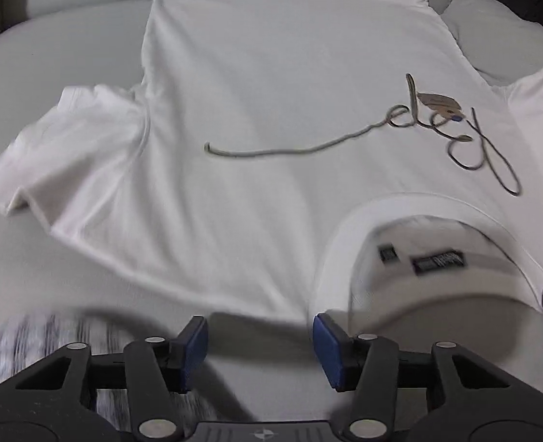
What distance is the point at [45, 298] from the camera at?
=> roughly 6.9 inches
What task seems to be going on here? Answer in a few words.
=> Handling or folding a garment
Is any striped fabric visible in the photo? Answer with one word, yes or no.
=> Yes
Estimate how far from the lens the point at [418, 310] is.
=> roughly 6.9 inches
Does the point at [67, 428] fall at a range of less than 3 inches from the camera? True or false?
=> true
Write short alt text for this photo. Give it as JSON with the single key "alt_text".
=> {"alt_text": "A white T-shirt with a thin line design laid out on a grey surface, with black gripper fingers at the bottom edge"}
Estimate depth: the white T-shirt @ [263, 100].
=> roughly 11.7 inches
